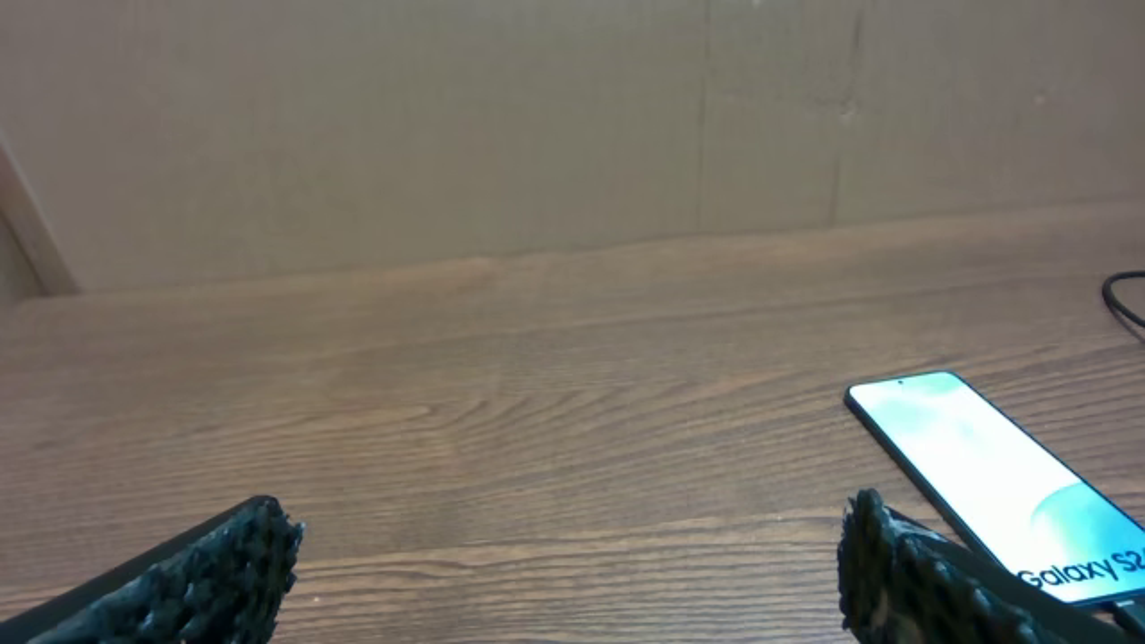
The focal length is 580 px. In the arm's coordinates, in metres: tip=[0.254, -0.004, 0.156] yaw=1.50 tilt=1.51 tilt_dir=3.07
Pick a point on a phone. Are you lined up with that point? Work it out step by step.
Phone: pixel (1024, 508)
Spot straight below the gripper: below the image
Gap right in the image ≈ 0.213 m
Gap up in the image ≈ 0.134 m
Image right, in the arm's axes = (cos(yaw), sin(yaw)) = (cos(1.50), sin(1.50)) = (0.071, 0.997)
Image up, in the arm's axes = (-sin(yaw), cos(yaw)) = (-0.997, 0.071)
Move = gap right × image right + gap up × image up = 0.213 × (0.071, 0.997) + 0.134 × (-0.997, 0.071) = (-0.118, 0.222) m
New position = tip + move = (0.254, -0.004) + (-0.118, 0.222) = (0.136, 0.218) m
Distance to move = √((-0.118)² + 0.222²) = 0.251 m
Lined up (within 0.02 m)? 0.251 ≥ 0.02, so no
